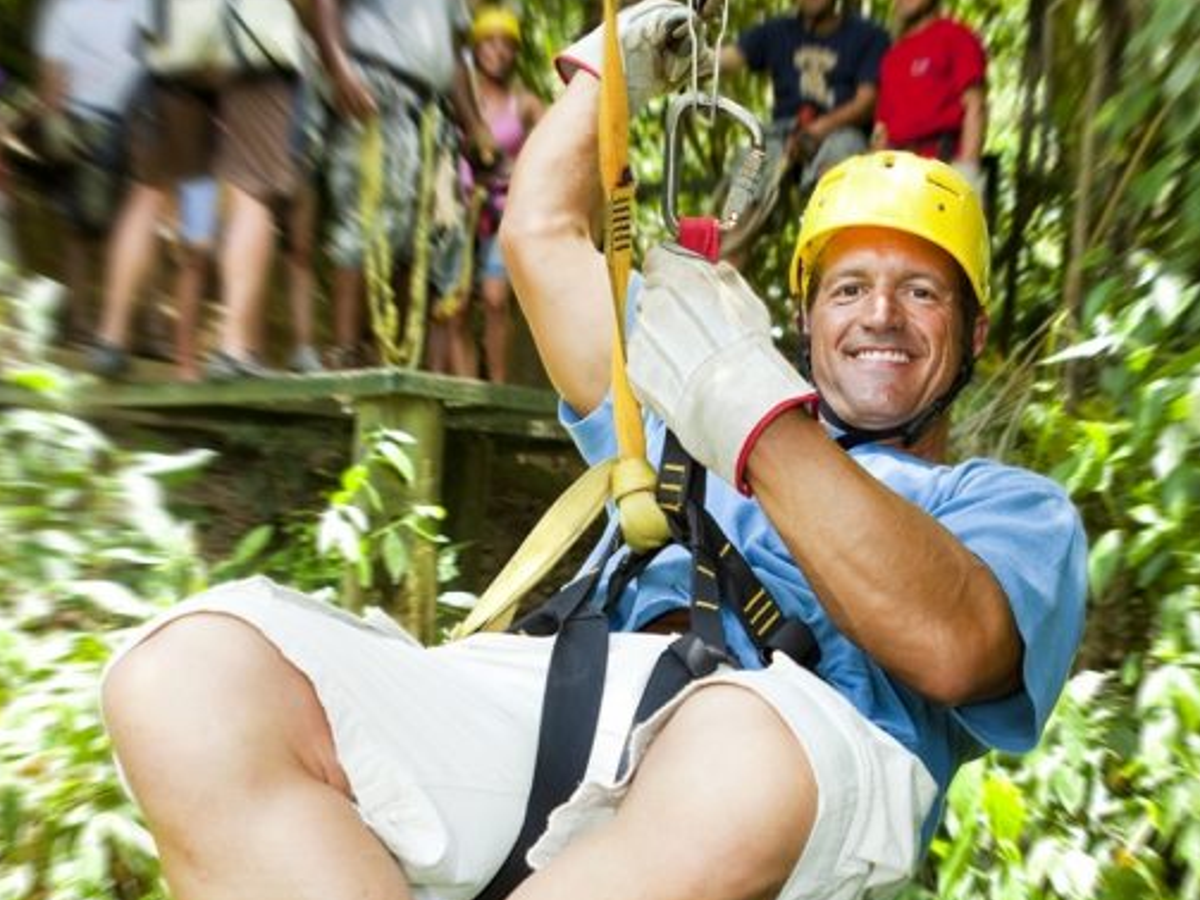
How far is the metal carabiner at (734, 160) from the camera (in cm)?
147.8
